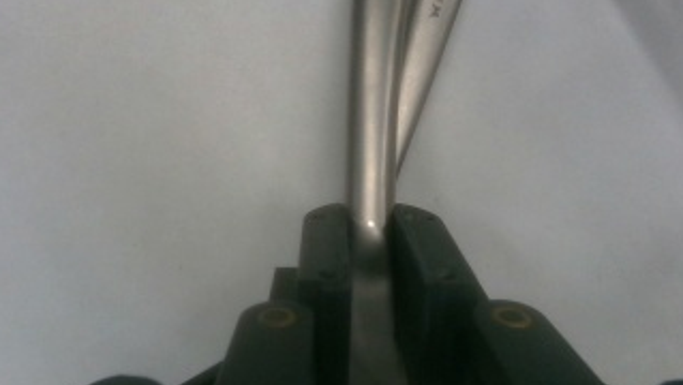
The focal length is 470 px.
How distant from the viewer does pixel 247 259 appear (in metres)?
0.12

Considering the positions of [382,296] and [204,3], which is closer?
[382,296]

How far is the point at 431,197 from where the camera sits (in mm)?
124

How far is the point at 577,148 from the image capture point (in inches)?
4.93

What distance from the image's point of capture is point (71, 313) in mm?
121

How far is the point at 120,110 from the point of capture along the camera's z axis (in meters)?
0.12

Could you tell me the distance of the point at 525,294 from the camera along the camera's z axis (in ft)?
0.41

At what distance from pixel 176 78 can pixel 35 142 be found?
0.138ft

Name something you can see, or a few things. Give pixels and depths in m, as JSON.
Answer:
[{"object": "fork", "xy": [371, 146], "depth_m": 0.092}]

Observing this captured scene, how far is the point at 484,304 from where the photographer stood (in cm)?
7.1

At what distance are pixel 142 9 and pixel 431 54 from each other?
0.08m

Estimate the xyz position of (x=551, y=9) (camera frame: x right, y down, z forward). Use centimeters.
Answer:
(5.6, -4.9, 12.7)

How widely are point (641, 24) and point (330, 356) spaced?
12.1 centimetres

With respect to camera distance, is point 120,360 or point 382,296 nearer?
point 382,296

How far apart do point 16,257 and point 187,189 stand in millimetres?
50

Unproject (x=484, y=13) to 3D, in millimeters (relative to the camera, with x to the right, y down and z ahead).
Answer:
(38, -47, 126)

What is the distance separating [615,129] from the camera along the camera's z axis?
0.412 ft
